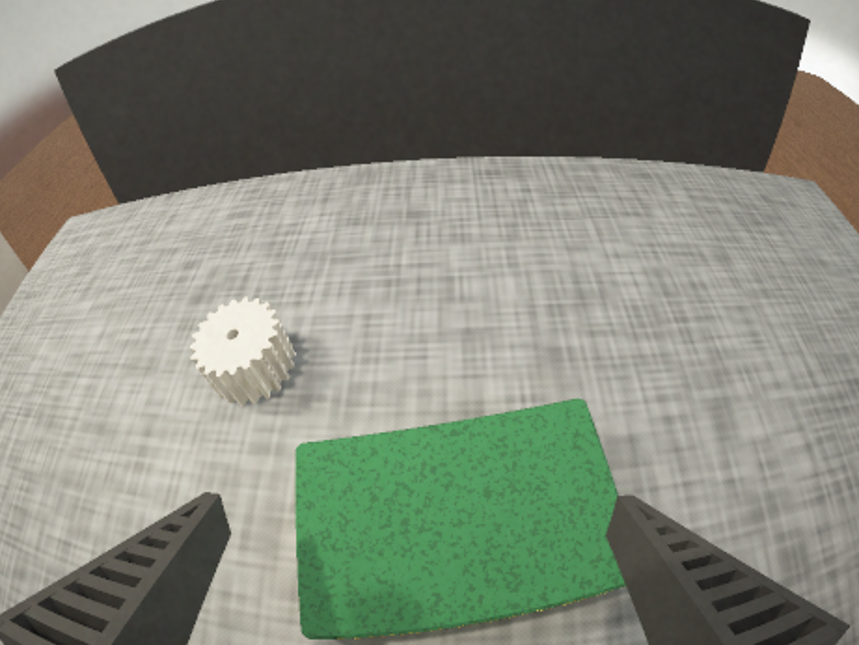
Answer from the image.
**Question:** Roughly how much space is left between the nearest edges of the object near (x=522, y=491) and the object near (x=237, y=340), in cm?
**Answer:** 4.2 cm

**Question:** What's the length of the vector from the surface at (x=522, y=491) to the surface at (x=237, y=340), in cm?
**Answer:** 12.5 cm

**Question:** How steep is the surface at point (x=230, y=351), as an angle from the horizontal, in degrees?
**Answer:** 0 deg

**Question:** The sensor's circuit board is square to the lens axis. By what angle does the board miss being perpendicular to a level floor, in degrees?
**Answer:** 50 deg

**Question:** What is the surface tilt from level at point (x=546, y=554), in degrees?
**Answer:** 0 deg

